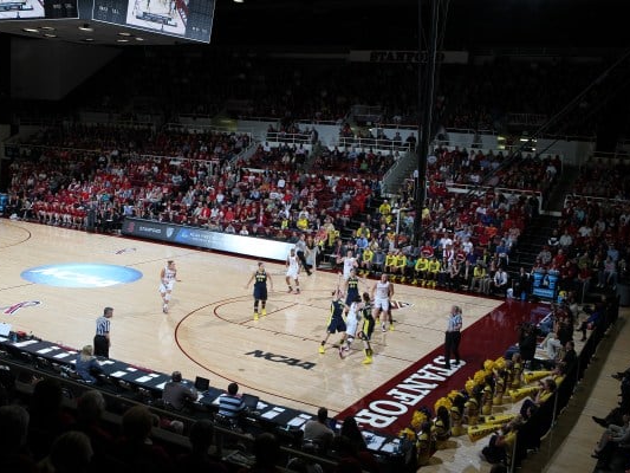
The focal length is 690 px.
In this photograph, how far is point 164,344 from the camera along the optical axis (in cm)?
1627

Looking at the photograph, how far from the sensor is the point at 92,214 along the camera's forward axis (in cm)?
3317

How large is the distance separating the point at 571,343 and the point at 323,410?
23.2 ft

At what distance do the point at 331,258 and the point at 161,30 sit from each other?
10864mm

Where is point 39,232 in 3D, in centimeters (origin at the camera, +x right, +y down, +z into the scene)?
(-1275, -19, 3163)

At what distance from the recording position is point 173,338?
660 inches

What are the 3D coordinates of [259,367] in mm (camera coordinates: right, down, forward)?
(-1220, 2868, 15116)

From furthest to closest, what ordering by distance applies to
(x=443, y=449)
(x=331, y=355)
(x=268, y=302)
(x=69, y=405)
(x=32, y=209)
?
(x=32, y=209)
(x=268, y=302)
(x=331, y=355)
(x=443, y=449)
(x=69, y=405)

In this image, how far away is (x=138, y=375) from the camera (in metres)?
13.2

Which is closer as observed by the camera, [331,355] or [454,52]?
[331,355]

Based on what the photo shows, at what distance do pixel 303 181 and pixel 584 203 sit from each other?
12399 millimetres

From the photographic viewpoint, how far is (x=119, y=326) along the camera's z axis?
17.5 m

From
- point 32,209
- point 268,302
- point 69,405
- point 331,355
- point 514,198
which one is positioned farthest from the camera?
point 32,209

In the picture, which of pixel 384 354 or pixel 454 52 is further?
pixel 454 52

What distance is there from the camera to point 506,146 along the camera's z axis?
32970 mm

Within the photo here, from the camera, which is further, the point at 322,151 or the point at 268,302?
the point at 322,151

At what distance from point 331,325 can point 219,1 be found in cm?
2661

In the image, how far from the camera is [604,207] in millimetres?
26797

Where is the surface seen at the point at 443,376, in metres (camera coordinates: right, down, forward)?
(2.83, 3.08, 15.24)

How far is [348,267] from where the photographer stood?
70.5 ft

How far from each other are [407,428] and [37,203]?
29.4m

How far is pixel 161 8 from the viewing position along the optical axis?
923 inches

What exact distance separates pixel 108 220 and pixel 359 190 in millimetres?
12172
